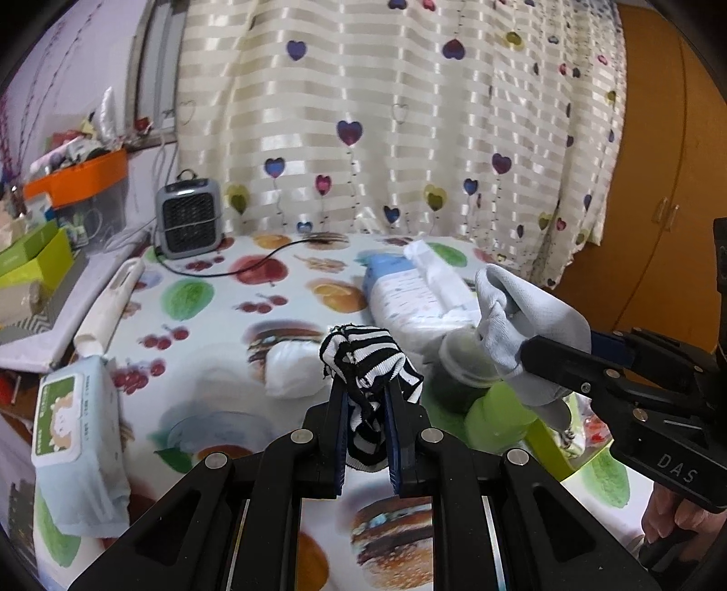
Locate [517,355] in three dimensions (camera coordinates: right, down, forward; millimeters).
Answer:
(76, 23, 122)

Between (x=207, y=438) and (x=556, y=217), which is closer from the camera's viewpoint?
(x=207, y=438)

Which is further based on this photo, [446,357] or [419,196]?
[419,196]

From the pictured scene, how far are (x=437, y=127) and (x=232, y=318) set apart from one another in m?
0.629

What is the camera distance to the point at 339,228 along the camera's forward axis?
0.676m

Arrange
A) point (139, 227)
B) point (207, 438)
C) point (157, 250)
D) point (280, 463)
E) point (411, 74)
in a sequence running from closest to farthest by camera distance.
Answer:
point (280, 463) < point (207, 438) < point (157, 250) < point (411, 74) < point (139, 227)

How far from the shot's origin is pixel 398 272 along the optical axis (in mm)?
330

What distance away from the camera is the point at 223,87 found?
362 mm

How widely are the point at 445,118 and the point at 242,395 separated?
0.711 metres

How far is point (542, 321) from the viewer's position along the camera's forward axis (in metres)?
0.114

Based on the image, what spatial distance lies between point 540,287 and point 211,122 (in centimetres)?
121.2

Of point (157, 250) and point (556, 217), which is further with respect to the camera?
point (556, 217)

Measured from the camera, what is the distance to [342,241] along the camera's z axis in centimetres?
53.6

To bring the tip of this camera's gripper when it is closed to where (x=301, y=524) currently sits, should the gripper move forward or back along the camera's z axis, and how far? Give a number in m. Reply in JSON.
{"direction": "forward", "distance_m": 0.027}

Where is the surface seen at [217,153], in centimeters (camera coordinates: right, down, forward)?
(-30.2, -32.3, 46.2)

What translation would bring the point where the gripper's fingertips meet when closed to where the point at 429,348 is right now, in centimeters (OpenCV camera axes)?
(6.8, 0.5, 14.7)

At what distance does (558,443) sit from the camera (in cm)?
19.5

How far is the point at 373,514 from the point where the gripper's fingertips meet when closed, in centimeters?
13.0

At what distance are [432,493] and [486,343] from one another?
0.083 metres

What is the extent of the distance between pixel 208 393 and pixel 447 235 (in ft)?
2.356

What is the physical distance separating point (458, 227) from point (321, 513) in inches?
29.78

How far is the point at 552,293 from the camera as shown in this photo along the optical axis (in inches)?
39.14

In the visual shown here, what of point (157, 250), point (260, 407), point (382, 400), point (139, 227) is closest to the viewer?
point (382, 400)

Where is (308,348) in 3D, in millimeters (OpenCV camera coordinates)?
(-46, 34, 236)

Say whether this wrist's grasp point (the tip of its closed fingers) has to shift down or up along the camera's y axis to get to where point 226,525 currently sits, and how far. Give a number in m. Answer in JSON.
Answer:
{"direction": "down", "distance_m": 0.019}

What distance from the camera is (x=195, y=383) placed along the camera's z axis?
0.238 metres

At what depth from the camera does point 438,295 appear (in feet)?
0.939
